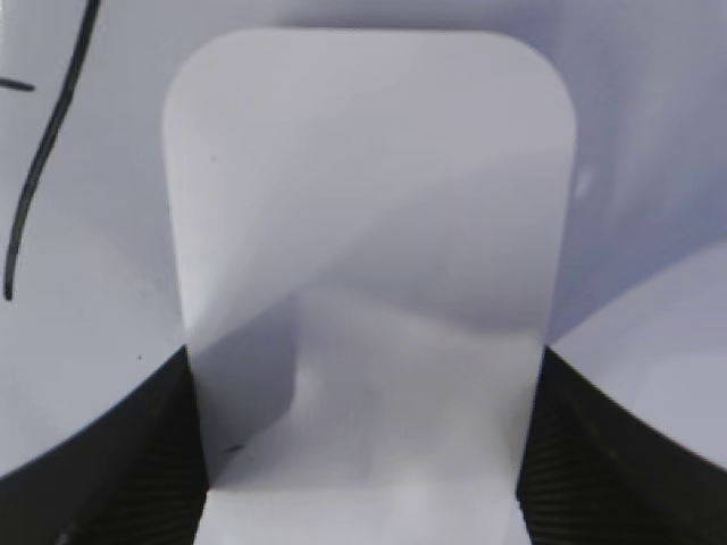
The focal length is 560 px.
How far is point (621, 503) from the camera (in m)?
0.067
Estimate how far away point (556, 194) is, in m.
0.093
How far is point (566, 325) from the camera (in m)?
0.138
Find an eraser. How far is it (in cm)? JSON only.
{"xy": [369, 226], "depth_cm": 9.5}
